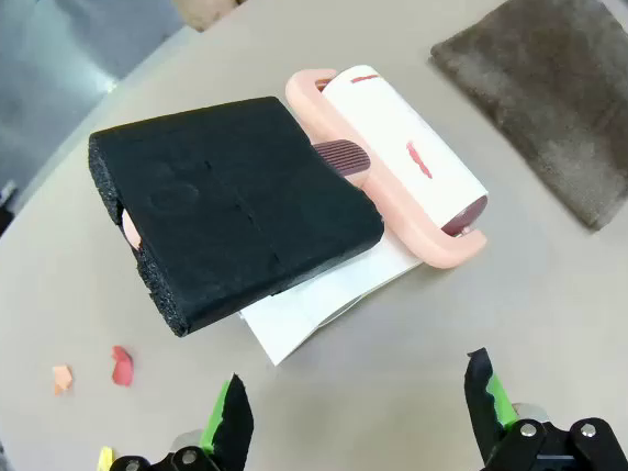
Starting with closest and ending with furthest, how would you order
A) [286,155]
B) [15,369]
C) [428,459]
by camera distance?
[286,155] → [428,459] → [15,369]

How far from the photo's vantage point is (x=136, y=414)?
0.254 metres

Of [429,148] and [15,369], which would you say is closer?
[429,148]

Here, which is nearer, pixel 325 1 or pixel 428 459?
pixel 428 459

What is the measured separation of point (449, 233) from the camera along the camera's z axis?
0.618ft

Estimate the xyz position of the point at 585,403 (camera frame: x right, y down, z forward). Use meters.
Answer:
(0.173, 0.106, 0.196)

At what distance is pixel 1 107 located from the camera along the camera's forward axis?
1322mm

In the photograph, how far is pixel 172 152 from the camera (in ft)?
0.435

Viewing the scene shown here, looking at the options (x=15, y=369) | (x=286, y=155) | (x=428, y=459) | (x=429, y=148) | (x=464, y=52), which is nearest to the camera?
(x=286, y=155)

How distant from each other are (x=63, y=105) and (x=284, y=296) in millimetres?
1569

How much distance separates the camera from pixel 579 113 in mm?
223

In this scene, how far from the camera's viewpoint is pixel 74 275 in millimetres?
287

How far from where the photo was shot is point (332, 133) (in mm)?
196

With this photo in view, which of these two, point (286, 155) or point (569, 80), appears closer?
point (286, 155)

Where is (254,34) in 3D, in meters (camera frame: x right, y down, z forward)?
(-0.049, -0.164, 0.295)

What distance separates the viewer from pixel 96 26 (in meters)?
1.322

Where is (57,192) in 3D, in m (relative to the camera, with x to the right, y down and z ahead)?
(-0.232, -0.040, 0.308)

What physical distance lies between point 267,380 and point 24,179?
159.0 centimetres

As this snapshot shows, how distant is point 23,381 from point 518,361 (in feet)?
1.329

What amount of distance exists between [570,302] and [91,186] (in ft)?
1.207

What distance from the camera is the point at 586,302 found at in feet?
0.684

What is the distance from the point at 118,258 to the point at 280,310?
0.152 meters

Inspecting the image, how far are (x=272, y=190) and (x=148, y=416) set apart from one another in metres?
0.213
